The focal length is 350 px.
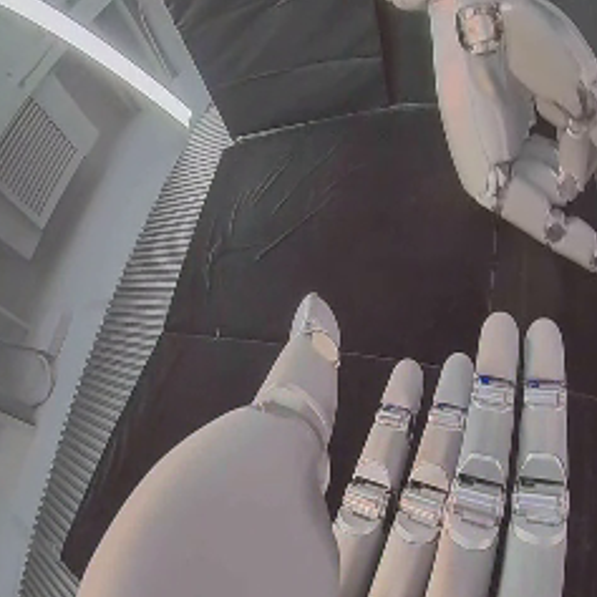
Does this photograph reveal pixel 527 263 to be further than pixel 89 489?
No

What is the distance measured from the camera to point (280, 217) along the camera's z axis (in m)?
1.169

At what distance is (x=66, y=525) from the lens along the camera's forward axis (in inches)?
41.07

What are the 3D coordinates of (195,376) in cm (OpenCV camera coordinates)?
(-31.5, 18.2, 100.6)

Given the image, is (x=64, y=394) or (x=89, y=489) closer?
(x=89, y=489)

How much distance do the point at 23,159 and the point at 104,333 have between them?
1262 mm

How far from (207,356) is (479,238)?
0.813 meters

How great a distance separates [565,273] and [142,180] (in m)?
2.061

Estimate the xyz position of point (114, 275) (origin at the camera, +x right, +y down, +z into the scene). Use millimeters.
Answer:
(-927, -133, 1631)

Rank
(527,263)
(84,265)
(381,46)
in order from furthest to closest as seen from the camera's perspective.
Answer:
(84,265), (381,46), (527,263)

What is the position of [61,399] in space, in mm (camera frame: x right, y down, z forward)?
(-1173, 331, 1429)

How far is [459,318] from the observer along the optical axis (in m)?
0.758

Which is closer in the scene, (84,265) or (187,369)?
(187,369)

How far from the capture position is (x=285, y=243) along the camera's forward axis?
1.103m

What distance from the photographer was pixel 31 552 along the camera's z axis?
107.6 centimetres

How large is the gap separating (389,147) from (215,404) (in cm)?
86.4

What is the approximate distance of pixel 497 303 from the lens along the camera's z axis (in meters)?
0.736

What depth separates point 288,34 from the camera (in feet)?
3.949

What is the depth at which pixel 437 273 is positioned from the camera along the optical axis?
2.753 feet

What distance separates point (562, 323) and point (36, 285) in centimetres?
256.0

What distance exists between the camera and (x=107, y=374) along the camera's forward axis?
4.267ft

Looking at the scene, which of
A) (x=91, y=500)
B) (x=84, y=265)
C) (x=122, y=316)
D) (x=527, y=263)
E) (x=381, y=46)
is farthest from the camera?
(x=84, y=265)

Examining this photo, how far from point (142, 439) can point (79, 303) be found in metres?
1.055
